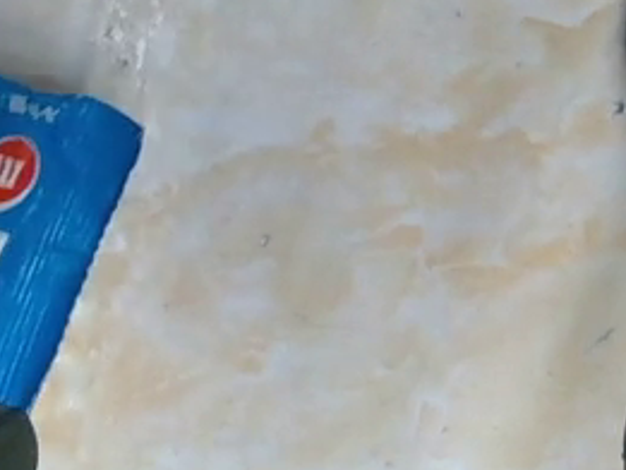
Operator: Is the point at (97,39) at a shallower depth than the point at (142,449)?
Robot: yep
Operator: Please report the distance between the lens and the point at (380,233). (Unit: inches) Round it.
Robot: 9 inches
Operator: Give the depth of the point at (269,372) relative to the camera. (Unit: inches) Round it.
Robot: 9 inches
